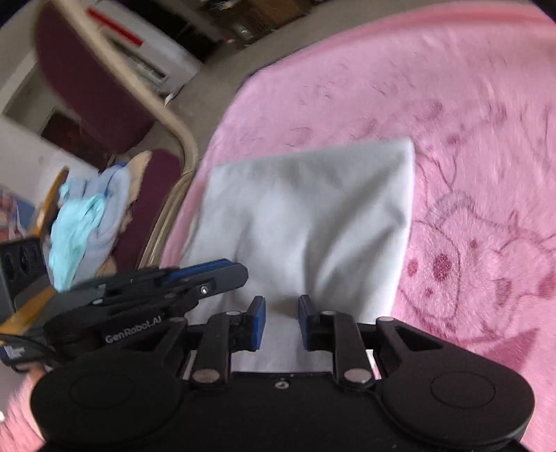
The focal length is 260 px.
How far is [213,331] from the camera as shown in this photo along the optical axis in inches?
3.15

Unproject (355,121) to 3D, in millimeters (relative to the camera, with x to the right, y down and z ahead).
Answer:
(61, -104, 201)

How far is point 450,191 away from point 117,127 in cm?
55.9

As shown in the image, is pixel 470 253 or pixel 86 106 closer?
pixel 470 253

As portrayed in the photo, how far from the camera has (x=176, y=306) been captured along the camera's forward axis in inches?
5.65

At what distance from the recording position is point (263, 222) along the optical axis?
0.211 meters

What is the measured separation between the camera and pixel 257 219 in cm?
21.5

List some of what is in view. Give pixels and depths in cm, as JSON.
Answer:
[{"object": "pink blanket", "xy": [469, 156], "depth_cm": 12.6}]

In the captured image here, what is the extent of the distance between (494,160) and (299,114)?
20.0cm

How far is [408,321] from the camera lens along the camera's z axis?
0.121 meters

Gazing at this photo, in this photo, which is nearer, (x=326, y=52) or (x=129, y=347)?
(x=129, y=347)

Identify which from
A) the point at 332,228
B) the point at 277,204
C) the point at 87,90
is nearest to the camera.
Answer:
the point at 332,228

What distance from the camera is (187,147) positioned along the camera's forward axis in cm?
39.8

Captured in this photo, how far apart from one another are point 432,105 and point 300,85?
0.178 m

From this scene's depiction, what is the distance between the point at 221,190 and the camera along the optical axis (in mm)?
248

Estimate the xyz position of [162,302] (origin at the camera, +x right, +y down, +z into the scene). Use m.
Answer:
(-0.071, 0.035, 0.137)

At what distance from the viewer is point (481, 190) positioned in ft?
0.377

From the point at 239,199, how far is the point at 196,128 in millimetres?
1721
